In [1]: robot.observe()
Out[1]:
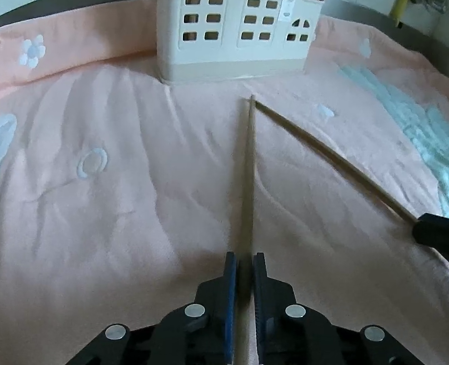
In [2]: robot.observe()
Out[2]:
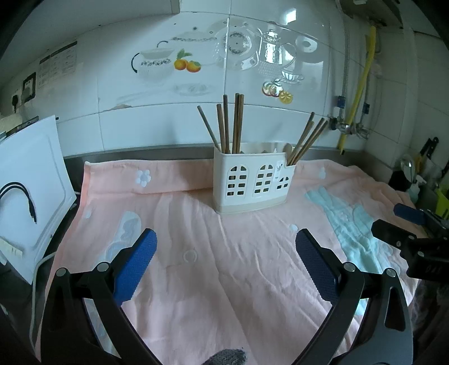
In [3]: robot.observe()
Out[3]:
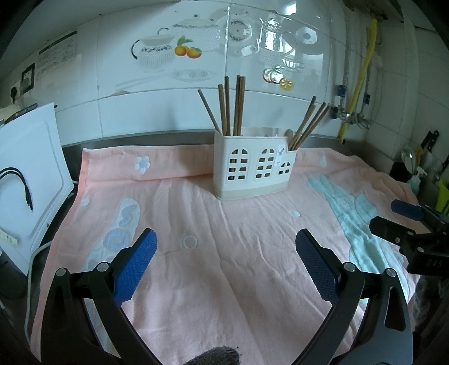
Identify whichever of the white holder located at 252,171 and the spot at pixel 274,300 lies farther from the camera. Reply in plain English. The farther one is the white holder located at 252,171.
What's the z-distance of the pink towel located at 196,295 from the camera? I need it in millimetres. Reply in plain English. Roughly 194 millimetres.
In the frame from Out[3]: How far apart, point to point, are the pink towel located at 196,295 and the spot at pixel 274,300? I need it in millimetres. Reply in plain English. The distance is about 106 millimetres.
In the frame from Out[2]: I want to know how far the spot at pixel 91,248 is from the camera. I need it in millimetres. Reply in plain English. About 248 millimetres.
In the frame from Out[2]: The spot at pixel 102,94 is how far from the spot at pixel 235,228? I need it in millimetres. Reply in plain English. Just about 457 millimetres.
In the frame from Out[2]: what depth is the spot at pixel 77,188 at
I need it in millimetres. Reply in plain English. It's about 375 millimetres away.
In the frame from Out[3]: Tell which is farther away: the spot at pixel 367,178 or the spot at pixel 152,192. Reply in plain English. I think the spot at pixel 367,178.
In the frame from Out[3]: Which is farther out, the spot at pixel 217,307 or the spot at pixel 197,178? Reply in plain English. It would be the spot at pixel 197,178.
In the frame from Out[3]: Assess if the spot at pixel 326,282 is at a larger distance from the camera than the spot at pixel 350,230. no
